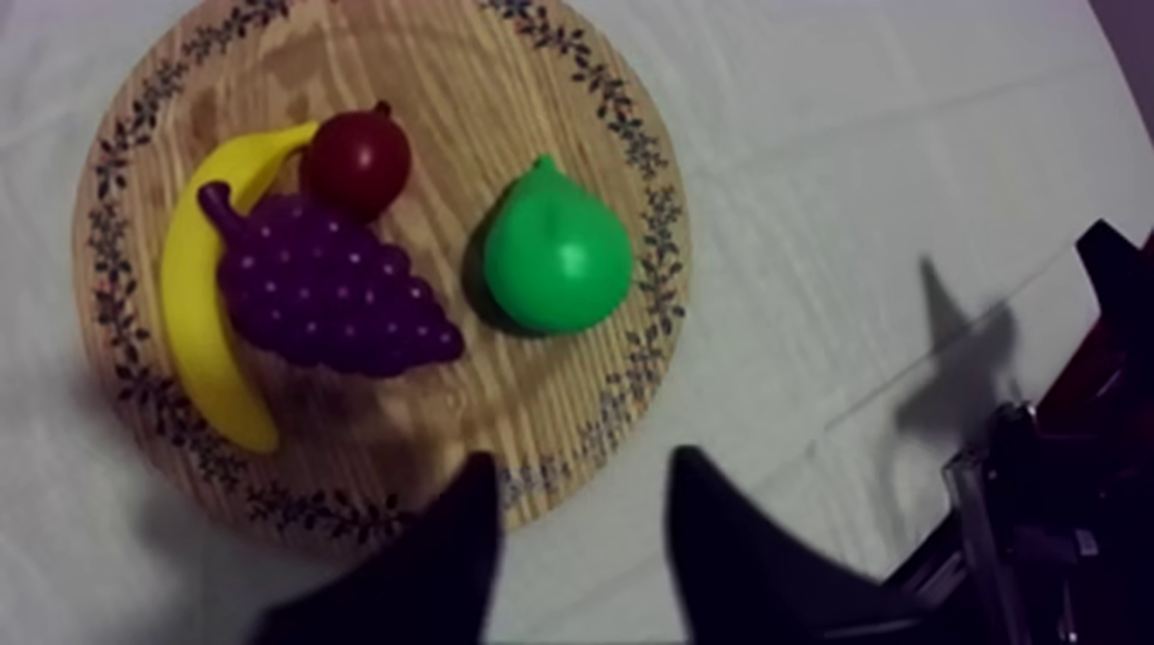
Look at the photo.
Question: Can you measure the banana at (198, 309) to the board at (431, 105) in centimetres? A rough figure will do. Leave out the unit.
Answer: 16

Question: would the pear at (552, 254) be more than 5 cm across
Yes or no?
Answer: Yes.

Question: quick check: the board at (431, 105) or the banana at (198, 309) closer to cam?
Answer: banana

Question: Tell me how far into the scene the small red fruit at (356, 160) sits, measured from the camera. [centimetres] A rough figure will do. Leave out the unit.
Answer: 27

